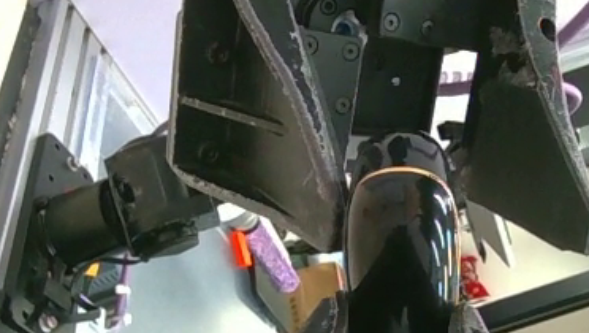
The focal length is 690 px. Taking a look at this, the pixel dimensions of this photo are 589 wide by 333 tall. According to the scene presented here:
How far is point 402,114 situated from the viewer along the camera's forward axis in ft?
0.852

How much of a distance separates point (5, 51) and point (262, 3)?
524mm

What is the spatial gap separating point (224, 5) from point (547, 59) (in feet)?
0.337

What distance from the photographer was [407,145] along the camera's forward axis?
142mm

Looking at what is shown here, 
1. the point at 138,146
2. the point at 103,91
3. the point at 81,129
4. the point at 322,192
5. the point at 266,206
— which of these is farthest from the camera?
the point at 103,91

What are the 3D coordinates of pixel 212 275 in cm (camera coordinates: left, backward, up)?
(10.3, -90.6, -14.2)

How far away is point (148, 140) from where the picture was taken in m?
0.544

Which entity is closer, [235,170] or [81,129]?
[235,170]

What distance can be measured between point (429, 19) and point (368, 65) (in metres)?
0.027

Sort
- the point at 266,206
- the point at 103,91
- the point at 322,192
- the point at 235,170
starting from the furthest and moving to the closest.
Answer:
the point at 103,91, the point at 235,170, the point at 266,206, the point at 322,192

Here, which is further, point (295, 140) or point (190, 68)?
point (190, 68)

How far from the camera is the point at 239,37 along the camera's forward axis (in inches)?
8.24

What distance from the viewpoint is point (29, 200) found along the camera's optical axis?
0.574 meters

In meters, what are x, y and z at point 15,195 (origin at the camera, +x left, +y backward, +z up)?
(0.212, -0.562, -0.024)

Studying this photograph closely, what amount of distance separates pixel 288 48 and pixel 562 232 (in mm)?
96

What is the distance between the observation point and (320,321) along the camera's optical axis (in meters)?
0.124

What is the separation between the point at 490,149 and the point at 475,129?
12 millimetres

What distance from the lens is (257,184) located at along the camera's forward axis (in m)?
0.200

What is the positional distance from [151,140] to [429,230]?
0.439m

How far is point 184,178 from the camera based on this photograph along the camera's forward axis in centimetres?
21.8

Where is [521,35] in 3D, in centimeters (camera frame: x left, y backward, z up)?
(-7.5, -22.1, 4.3)

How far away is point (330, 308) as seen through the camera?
131 mm

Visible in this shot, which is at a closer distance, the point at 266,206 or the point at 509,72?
the point at 266,206
